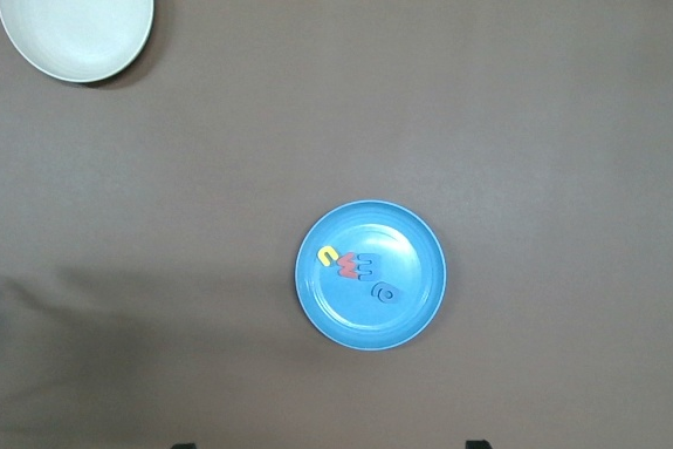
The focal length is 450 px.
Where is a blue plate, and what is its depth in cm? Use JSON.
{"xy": [398, 322], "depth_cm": 61.2}
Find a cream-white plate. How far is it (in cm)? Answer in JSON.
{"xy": [74, 36], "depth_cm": 58.0}
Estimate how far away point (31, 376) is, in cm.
64.7
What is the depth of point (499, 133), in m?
0.59
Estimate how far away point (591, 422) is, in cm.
62.7
